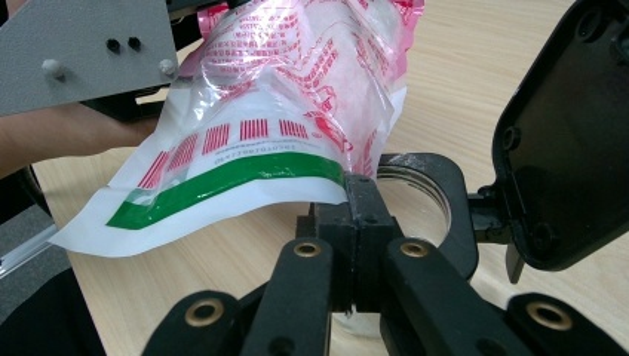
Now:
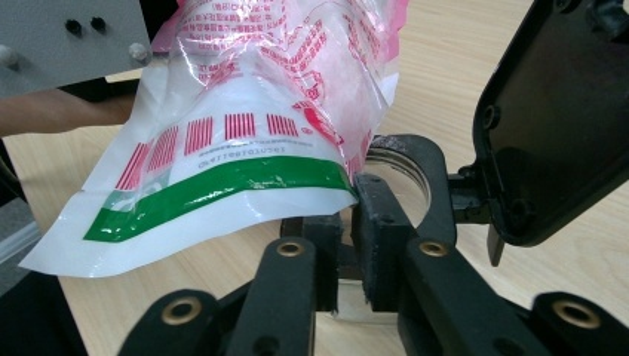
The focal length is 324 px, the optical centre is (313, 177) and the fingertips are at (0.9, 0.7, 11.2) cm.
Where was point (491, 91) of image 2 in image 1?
[511, 113]
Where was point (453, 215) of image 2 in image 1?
[473, 235]
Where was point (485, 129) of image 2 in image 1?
[505, 150]
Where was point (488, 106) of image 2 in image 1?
[508, 127]
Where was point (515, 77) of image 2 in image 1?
[536, 101]
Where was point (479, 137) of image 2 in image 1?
[499, 157]
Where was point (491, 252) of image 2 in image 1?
[510, 270]
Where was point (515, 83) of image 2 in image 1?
[536, 107]
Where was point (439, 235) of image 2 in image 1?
[460, 255]
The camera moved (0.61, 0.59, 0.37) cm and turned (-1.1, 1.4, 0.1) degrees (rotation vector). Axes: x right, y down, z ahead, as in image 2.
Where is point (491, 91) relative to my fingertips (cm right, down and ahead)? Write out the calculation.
In image 1: (511, 113)
Lens distortion: small
With the camera's turn undone = (511, 113) rotated by (1.1, -1.4, -0.1) degrees = (501, 107)
Disparity in y = 107 - 91 = 16 px
Pixels from centre = 107 - 177 = -70 px
Depth = (focal length × move down - pixels from centre × move ahead) / disparity = (324 × 0.59 - (-70) × 0.37) / 16 = (191.16 - (-25.9)) / 16 = 217.06 / 16 = 13.6 cm
Right of the camera = (x - centre x) × depth / focal length = (491 - 313) × 13.6 / 324 = 7.5 cm
Down from the camera = (y - centre y) × depth / focal length = (91 - 177) × 13.6 / 324 = -3.6 cm
From the fingertips = (right, down, depth) - fingertips = (7.5, -3.6, 13.6) - (0.9, 0.7, 11.2) = (6.6, -4.3, 2.4) cm
Would the fingertips close on that exact spot? no
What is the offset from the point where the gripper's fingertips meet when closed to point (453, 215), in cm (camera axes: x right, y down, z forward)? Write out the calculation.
In image 1: (473, 235)
Lens distortion: small
With the camera's turn undone = (473, 235) rotated by (1.1, -1.4, -0.1) degrees = (463, 228)
Disparity in y = 228 - 215 = 13 px
Pixels from centre = 228 - 177 = 51 px
Depth = (focal length × move down - pixels from centre × move ahead) / disparity = (324 × 0.59 - 51 × 0.37) / 13 = (191.16 - 18.87) / 13 = 172.29 / 13 = 13.3 cm
Right of the camera = (x - centre x) × depth / focal length = (453 - 313) × 13.3 / 324 = 5.7 cm
Down from the camera = (y - centre y) × depth / focal length = (215 - 177) × 13.3 / 324 = 1.6 cm
From the fingertips = (right, down, depth) - fingertips = (5.7, 1.6, 13.3) - (0.9, 0.7, 11.2) = (4.8, 0.9, 2.1) cm
Would the fingertips close on that exact spot? no
